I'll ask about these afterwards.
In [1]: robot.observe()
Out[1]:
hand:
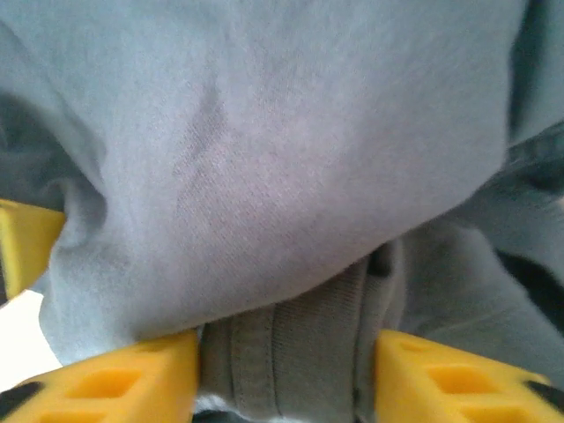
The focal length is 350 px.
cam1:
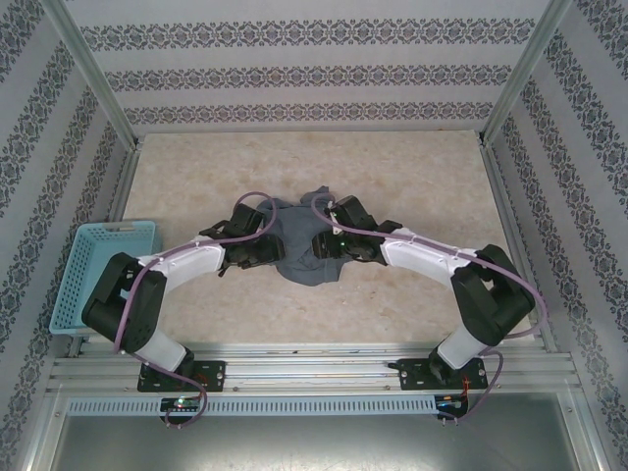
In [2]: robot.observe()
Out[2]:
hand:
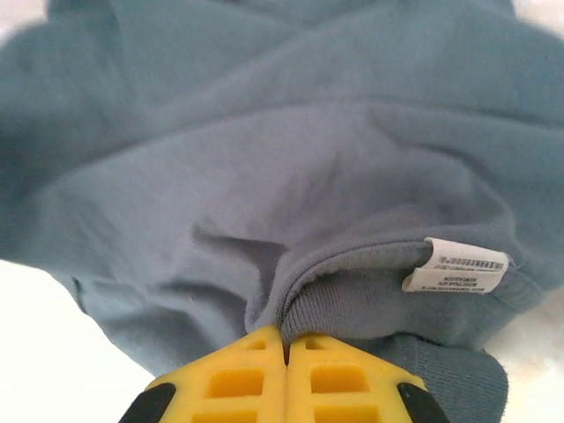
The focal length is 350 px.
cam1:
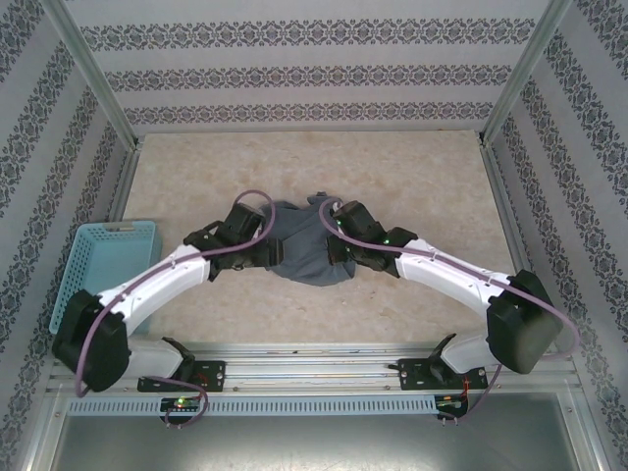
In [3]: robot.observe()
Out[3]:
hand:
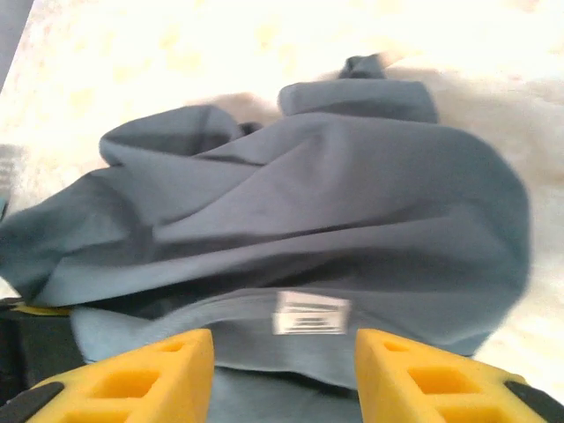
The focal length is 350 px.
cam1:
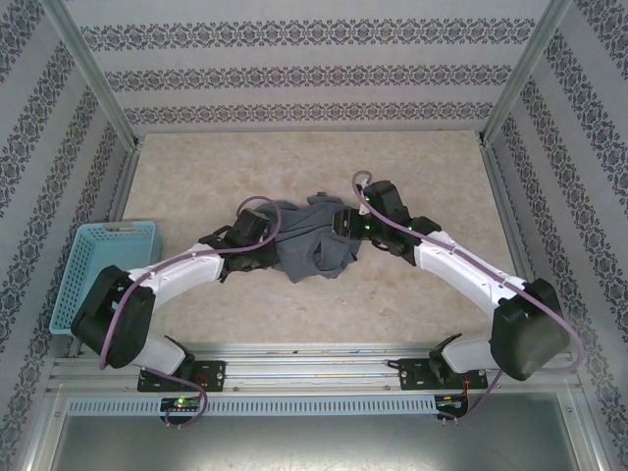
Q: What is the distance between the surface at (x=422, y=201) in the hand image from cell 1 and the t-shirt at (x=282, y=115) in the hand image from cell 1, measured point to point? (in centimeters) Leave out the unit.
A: 3.2
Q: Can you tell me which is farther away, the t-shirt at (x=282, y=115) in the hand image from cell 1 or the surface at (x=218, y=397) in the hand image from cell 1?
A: surface at (x=218, y=397) in the hand image from cell 1
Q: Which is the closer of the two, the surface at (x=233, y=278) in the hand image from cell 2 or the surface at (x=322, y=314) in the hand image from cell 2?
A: surface at (x=322, y=314) in the hand image from cell 2
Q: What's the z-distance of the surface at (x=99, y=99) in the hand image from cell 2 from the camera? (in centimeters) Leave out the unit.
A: 19.7
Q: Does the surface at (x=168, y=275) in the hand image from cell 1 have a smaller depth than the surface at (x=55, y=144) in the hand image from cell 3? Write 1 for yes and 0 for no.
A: 1
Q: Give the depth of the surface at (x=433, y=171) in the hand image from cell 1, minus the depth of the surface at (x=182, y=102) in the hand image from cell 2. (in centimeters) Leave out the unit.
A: -12.2
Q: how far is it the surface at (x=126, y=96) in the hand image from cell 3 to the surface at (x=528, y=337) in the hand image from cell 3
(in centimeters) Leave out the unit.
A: 43.3
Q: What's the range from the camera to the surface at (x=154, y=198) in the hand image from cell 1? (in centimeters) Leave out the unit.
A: 7.7
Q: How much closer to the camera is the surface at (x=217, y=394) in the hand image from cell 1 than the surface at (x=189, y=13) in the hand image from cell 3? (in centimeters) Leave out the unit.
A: 29.9
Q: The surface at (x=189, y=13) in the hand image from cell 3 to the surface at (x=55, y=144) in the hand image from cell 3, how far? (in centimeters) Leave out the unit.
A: 23.6
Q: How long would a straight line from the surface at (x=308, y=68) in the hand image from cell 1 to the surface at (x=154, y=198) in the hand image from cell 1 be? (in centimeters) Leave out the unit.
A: 4.3
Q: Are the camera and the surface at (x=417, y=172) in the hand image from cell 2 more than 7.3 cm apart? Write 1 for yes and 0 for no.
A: 1
